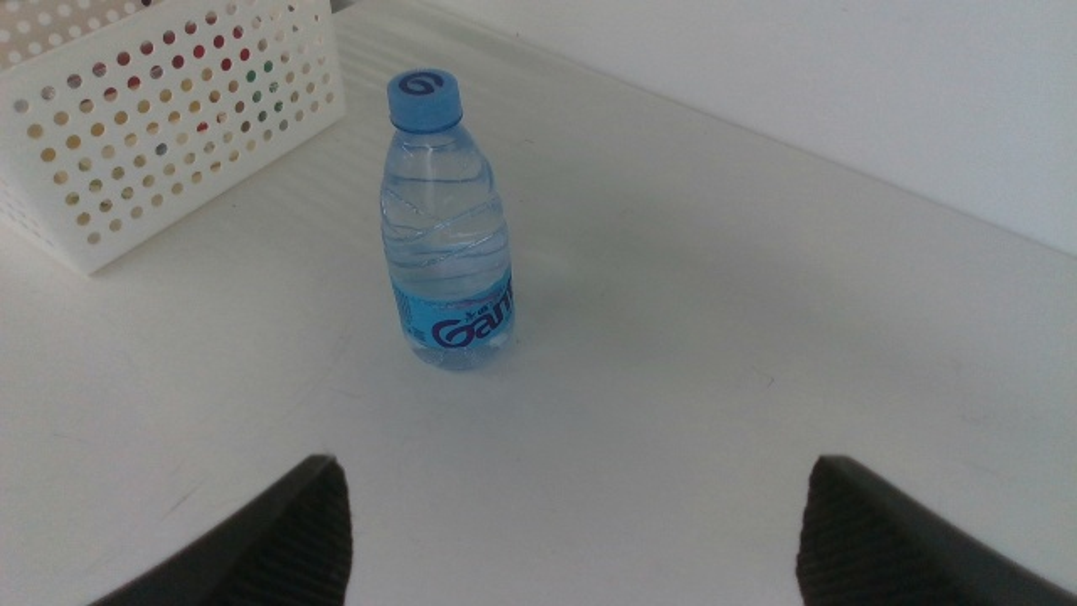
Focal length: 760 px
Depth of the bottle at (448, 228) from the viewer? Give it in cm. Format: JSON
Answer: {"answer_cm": 35.5}
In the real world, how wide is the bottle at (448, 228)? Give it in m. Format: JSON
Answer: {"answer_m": 0.060}
